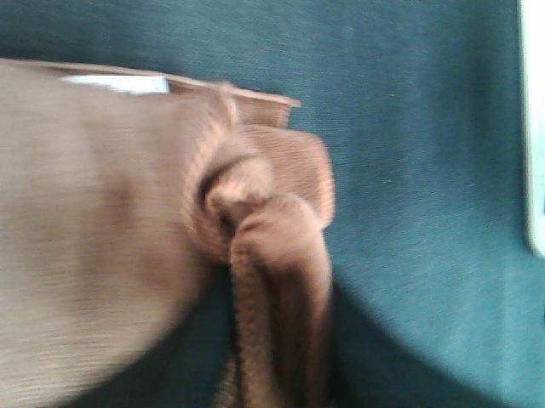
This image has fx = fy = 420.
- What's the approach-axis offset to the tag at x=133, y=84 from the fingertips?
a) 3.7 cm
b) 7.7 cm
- b
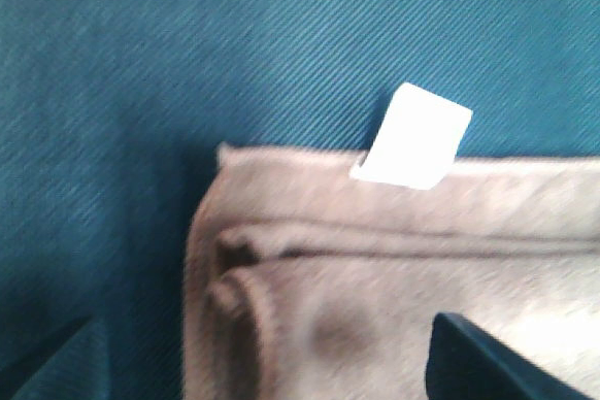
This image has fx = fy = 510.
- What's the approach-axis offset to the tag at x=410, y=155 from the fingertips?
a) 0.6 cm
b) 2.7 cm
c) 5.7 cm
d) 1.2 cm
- c
